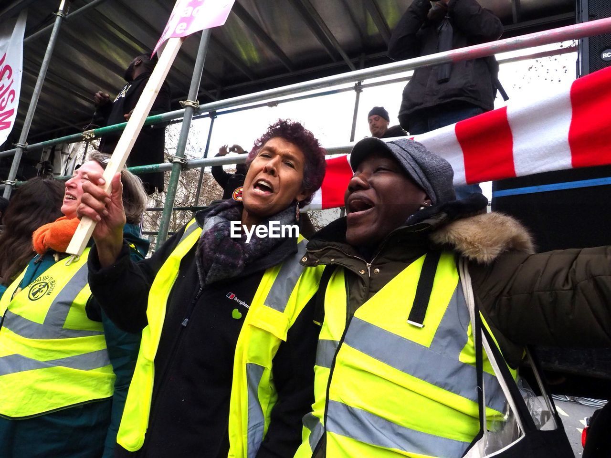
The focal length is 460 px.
Can you tell how far the metal scaffolding pole near (x=183, y=139) is from the camera?
=> approximately 2.27 m
